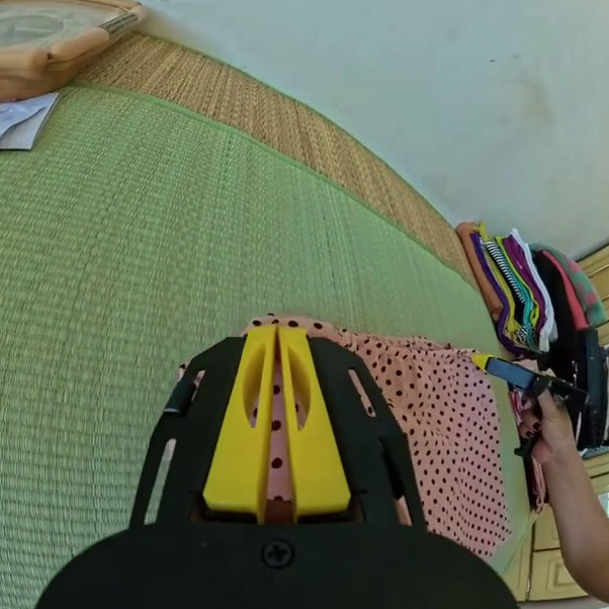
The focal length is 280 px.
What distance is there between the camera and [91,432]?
0.547 ft

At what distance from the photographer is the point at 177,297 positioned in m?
0.27

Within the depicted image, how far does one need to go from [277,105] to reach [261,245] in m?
0.50

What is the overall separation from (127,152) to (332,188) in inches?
15.77

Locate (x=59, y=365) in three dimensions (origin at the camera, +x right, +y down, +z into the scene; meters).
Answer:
(-0.195, 0.043, 0.171)

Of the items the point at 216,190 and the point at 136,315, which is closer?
the point at 136,315

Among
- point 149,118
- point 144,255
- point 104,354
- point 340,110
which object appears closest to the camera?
point 104,354

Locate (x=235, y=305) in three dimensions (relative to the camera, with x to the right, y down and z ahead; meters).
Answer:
(-0.076, 0.000, 0.309)

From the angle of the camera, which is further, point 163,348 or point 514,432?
point 514,432

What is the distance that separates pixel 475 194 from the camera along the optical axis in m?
1.12

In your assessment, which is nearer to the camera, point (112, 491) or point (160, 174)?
point (112, 491)

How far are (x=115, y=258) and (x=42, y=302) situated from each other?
0.276 feet

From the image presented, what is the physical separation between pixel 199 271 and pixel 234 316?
63 mm

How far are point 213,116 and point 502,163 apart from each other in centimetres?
112.7

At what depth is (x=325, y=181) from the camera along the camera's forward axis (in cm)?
58.0

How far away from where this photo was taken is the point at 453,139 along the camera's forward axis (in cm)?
87.9

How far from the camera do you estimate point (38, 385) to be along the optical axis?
0.15m

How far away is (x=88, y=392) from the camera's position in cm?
17.9

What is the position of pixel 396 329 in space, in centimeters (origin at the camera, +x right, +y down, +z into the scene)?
(16.6, 4.2, 50.3)

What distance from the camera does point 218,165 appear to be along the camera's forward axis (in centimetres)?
39.8

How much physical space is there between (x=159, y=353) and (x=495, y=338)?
121.4 centimetres

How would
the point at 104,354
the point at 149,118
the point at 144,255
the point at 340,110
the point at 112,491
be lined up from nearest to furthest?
the point at 112,491 → the point at 104,354 → the point at 144,255 → the point at 149,118 → the point at 340,110

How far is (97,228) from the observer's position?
0.794 feet
